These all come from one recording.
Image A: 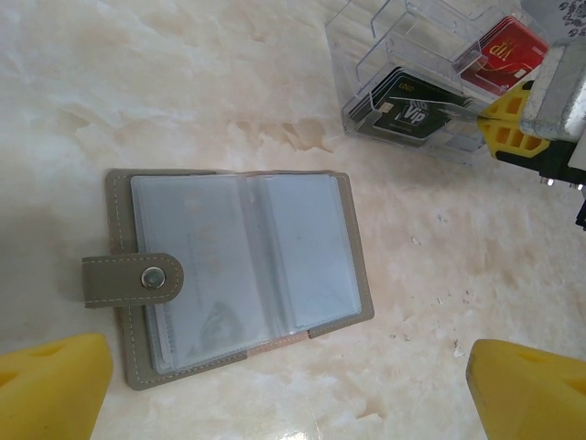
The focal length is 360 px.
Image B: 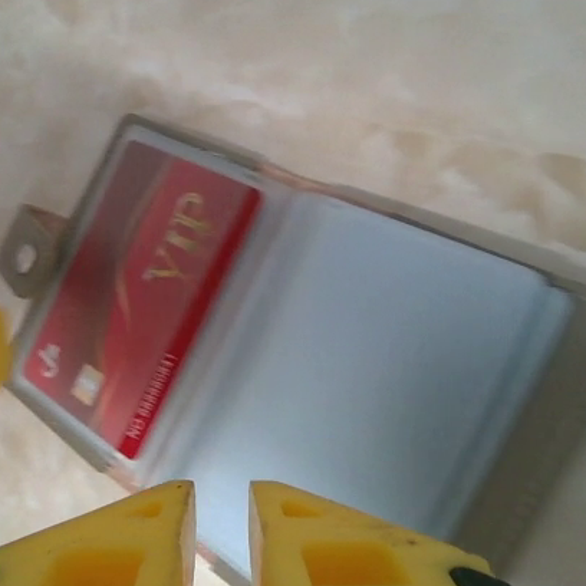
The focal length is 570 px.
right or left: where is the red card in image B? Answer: left
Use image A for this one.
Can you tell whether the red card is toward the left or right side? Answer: right
